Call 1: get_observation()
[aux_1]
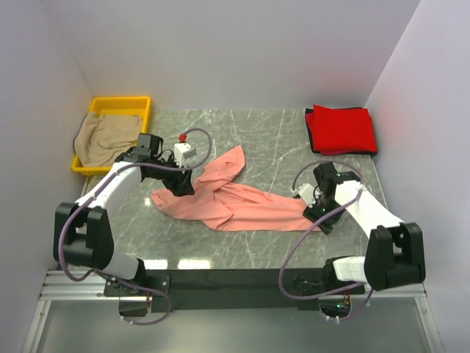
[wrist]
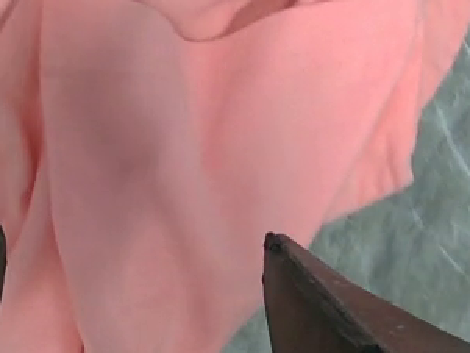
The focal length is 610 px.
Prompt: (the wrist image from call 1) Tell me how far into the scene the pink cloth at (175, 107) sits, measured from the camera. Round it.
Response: 23 centimeters

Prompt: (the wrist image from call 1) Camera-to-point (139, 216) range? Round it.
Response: 23 centimeters

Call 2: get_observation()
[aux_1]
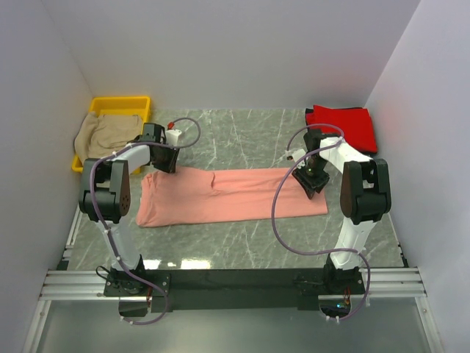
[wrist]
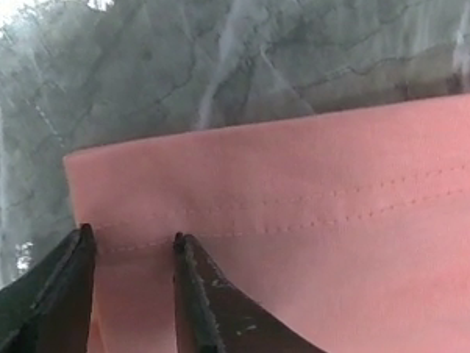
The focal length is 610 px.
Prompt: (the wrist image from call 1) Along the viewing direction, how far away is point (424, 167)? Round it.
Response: 31 centimeters

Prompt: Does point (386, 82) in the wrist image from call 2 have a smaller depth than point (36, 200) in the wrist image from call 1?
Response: yes

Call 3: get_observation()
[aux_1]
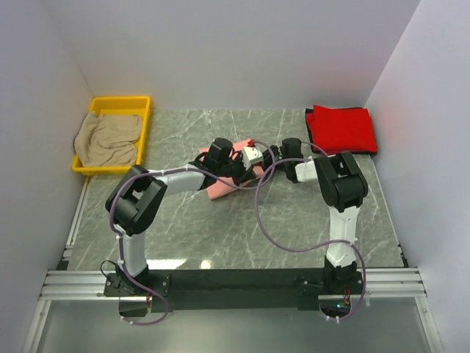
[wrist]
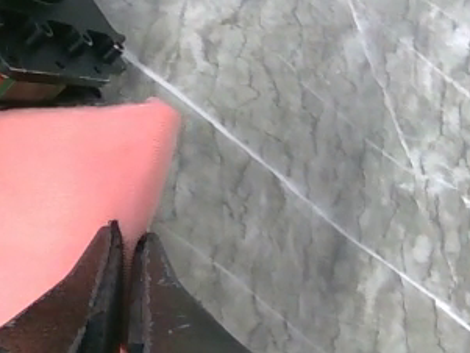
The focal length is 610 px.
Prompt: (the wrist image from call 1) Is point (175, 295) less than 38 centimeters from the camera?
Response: yes

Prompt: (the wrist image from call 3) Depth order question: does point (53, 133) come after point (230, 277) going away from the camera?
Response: no

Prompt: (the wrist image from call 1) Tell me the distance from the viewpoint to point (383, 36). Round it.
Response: 25 centimeters

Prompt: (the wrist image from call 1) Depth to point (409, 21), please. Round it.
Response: 25 centimeters

